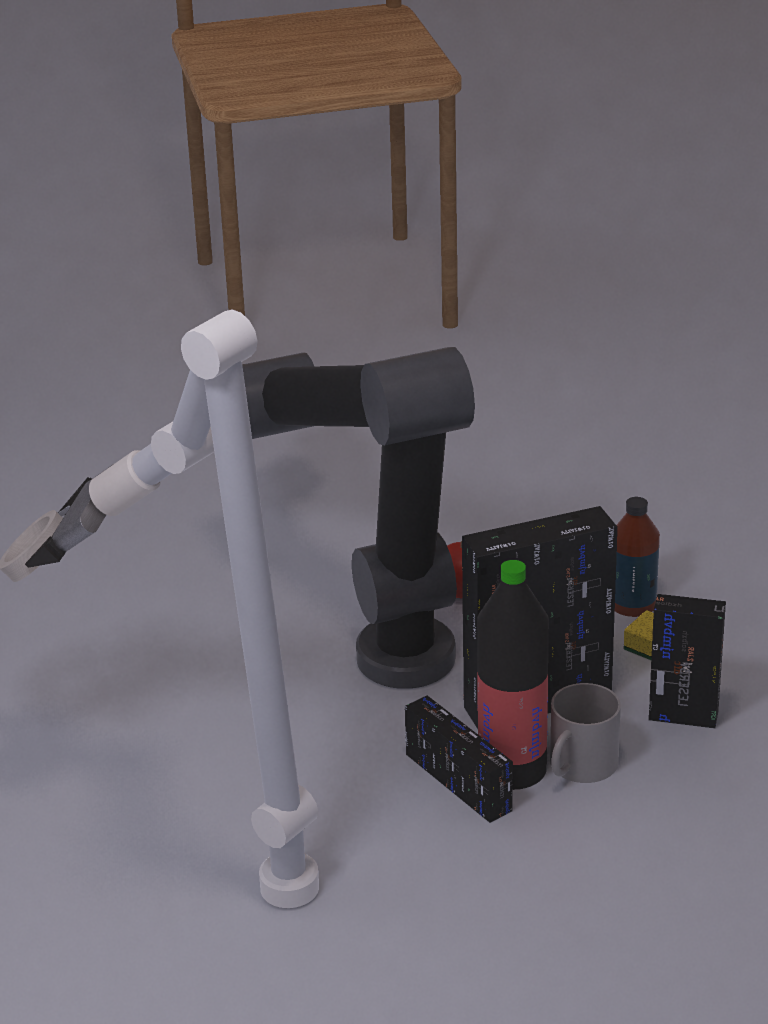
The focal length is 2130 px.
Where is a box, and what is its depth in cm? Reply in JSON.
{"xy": [686, 660], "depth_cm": 275.1}
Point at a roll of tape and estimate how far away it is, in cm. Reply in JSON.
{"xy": [28, 546], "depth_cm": 260.7}
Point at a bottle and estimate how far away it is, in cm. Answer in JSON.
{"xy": [636, 560], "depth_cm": 296.6}
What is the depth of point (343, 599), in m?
3.075
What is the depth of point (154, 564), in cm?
316.7
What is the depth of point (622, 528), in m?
2.964
